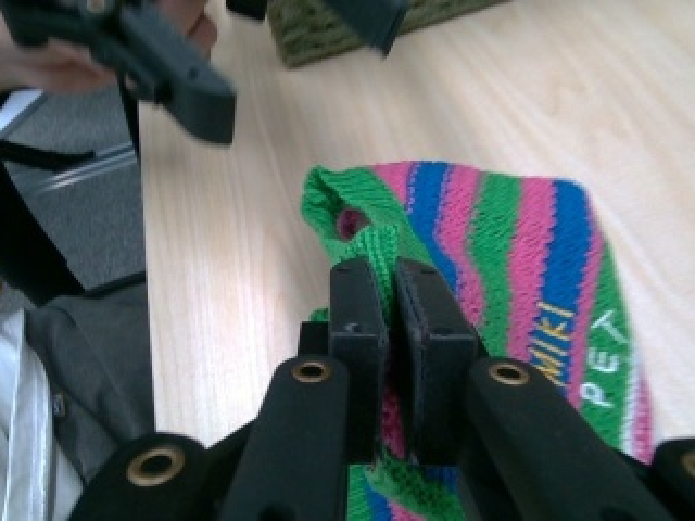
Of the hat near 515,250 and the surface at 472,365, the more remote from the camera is the hat near 515,250.
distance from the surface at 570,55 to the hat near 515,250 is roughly 15.4 centimeters
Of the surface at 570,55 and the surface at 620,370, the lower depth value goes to the surface at 620,370.
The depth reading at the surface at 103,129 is 133.5 centimeters.
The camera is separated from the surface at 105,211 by 117.9 centimeters.
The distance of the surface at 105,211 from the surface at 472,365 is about 128.4 centimeters.
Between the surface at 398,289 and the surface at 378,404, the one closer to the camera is the surface at 378,404.
